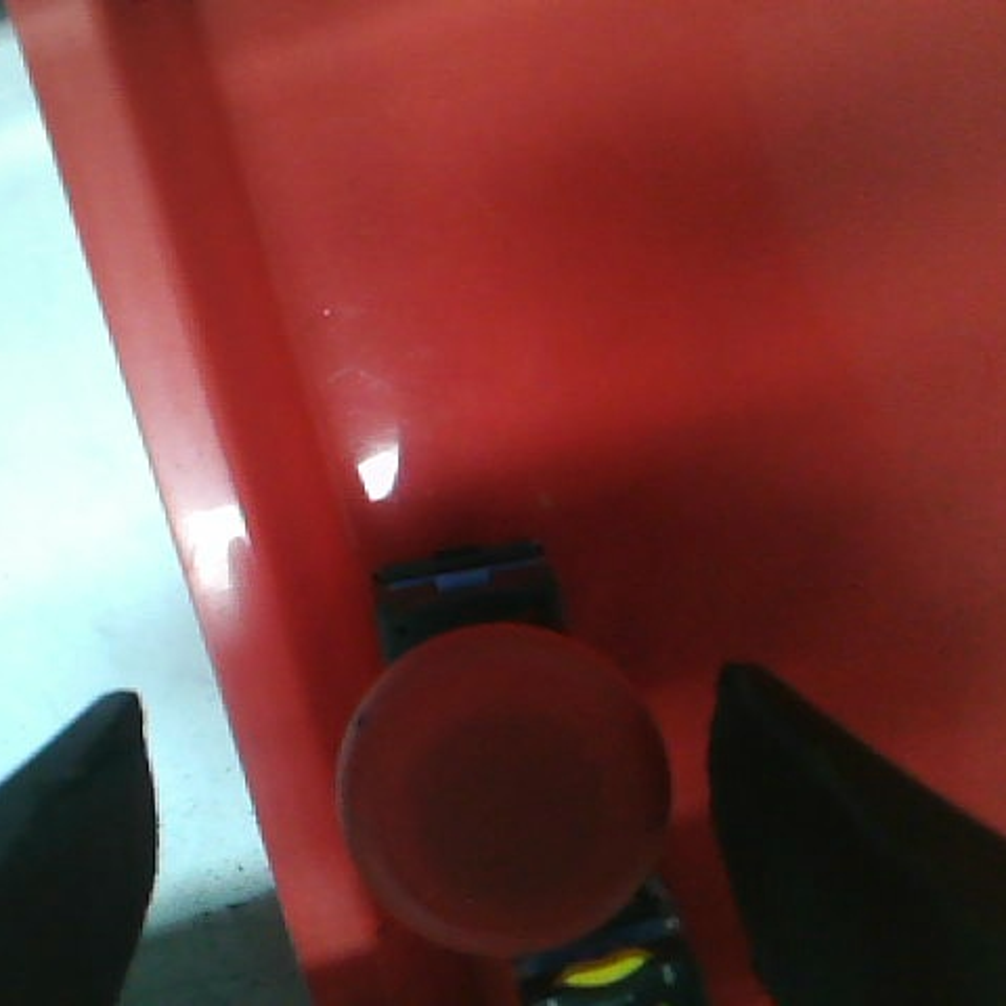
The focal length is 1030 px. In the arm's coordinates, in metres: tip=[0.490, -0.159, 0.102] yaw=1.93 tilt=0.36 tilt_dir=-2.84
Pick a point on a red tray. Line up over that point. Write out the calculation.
Red tray: at (705, 298)
Spot straight below the gripper: (447, 762)
Offset right in the image ≈ 0.049 m
Offset up in the image ≈ 0.063 m
Image right, in the arm's axes = (cos(yaw), sin(yaw)) = (cos(1.93), sin(1.93)) = (-0.352, 0.936)
Image up, in the arm's axes = (-sin(yaw), cos(yaw)) = (-0.936, -0.352)
Move = offset right × image right + offset up × image up = 0.049 × (-0.352, 0.936) + 0.063 × (-0.936, -0.352) = (-0.076, 0.024) m
Goal = tip + move = (0.490, -0.159) + (-0.076, 0.024) = (0.414, -0.135) m
Length of the move = √((-0.076)² + 0.024²) = 0.080 m
Lined up to begin with (within 0.02 m)? 0.080 ≥ 0.02, so no
